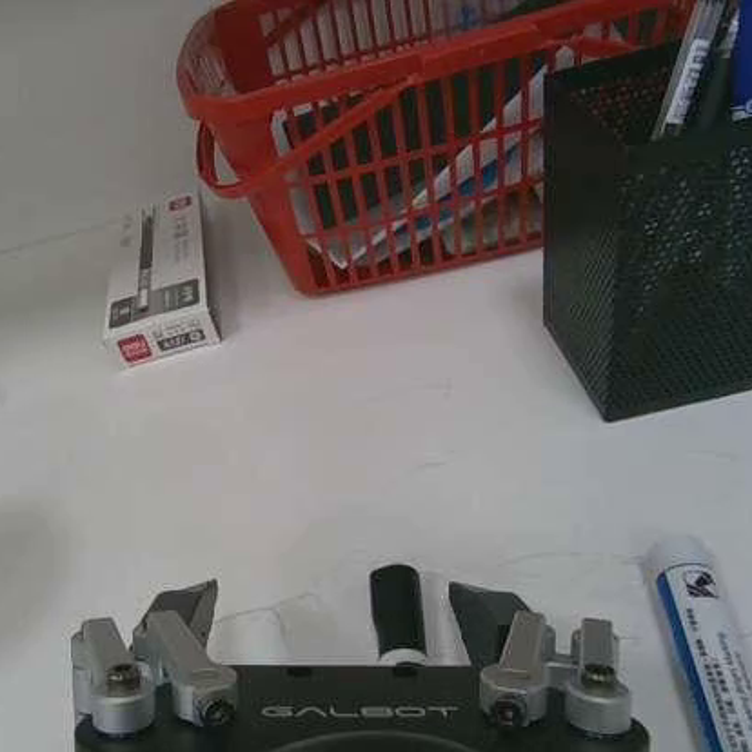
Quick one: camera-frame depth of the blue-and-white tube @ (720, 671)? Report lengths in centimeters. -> 18.6 cm.
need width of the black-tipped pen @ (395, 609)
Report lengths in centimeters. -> 1.6 cm.
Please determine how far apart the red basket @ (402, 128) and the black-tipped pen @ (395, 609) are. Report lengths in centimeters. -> 20.5 cm.
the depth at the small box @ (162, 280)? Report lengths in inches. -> 15.3 in.
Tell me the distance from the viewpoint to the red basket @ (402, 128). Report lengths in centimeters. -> 30.4 cm.
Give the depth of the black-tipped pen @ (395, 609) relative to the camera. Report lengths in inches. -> 8.7 in.
